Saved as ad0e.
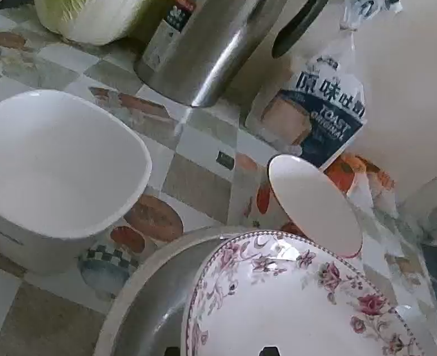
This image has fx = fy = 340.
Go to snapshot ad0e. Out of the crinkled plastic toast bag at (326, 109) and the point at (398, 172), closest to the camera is the crinkled plastic toast bag at (326, 109).
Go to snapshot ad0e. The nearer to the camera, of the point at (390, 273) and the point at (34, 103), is the point at (34, 103).
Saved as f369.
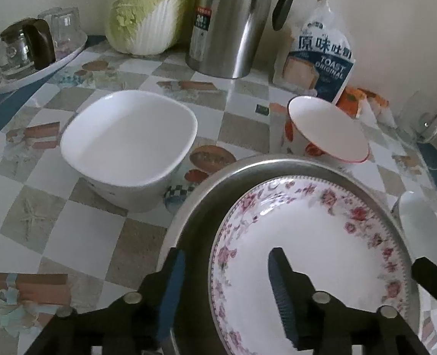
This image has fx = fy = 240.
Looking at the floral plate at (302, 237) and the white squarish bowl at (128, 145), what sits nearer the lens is the floral plate.
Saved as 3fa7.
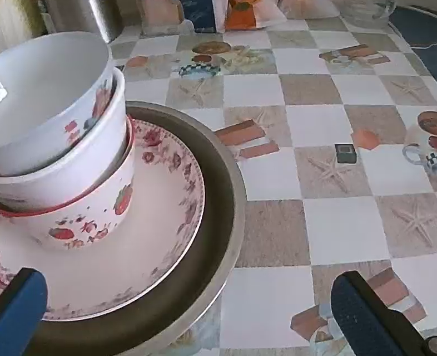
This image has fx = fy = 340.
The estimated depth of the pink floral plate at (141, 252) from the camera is 0.228 m.
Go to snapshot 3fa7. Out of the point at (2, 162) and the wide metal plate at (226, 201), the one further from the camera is the wide metal plate at (226, 201).
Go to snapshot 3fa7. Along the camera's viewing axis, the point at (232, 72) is 0.410 m out.
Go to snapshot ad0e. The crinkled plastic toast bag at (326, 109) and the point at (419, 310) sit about 0.316 m from each other.
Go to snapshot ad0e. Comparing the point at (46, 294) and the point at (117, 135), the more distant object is the point at (117, 135).
